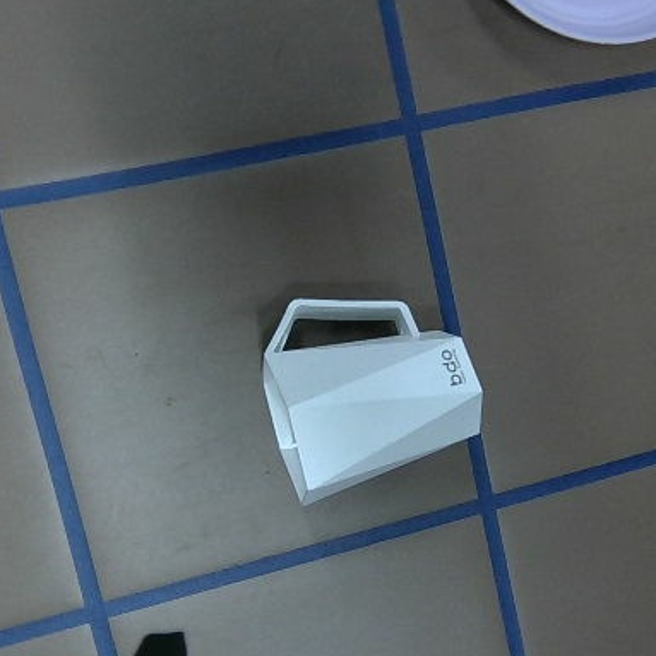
Q: How much distance separates the camera from the handle?
A: 451mm
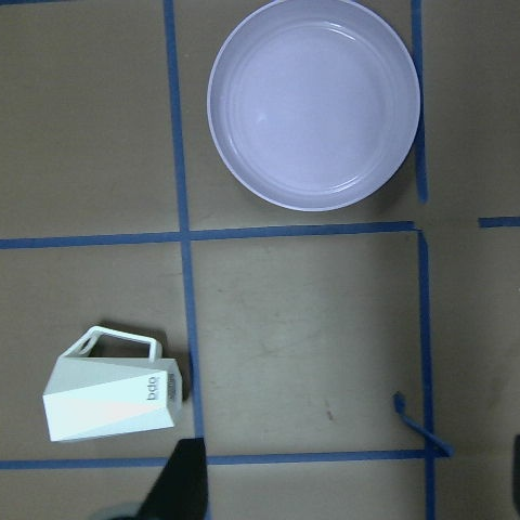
Q: How much distance separates the camera from the handle seen at column 80, row 349?
A: 505mm
